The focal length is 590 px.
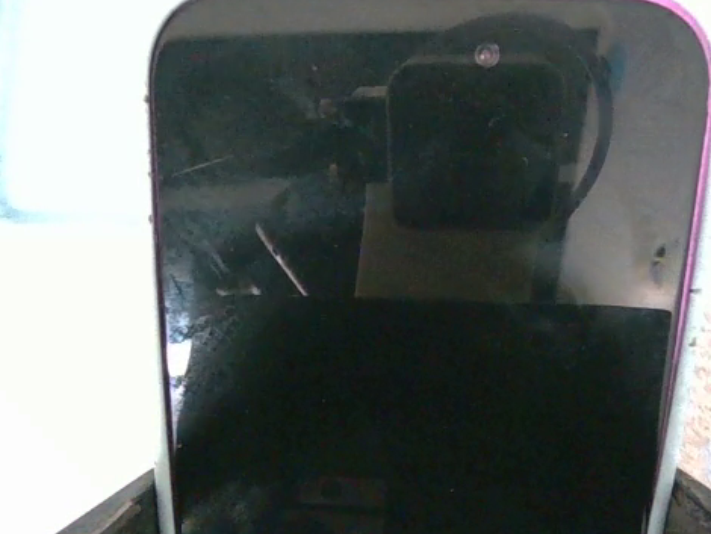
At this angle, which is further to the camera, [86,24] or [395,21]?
[86,24]

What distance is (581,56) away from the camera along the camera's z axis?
6.6cm

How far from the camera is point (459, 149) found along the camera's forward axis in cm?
6.9

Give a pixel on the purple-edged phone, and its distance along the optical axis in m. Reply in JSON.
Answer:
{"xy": [422, 297], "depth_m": 0.072}

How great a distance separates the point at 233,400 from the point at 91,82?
0.141 m

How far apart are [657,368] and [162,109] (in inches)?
2.69

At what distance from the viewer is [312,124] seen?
0.231ft

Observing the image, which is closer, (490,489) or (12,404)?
(490,489)

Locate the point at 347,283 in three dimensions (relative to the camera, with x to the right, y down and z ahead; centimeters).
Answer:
(-0.1, 0.2, 7.3)

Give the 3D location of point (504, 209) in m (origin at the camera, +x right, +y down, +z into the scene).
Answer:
(0.018, -0.007, 0.070)

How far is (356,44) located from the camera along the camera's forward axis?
69 millimetres

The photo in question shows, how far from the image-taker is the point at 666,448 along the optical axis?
0.238 ft

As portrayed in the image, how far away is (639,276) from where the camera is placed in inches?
2.73

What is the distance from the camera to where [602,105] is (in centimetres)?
6.7

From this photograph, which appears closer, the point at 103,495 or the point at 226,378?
the point at 226,378

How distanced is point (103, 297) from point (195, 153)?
114 millimetres

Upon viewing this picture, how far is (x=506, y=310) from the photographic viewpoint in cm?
7.1
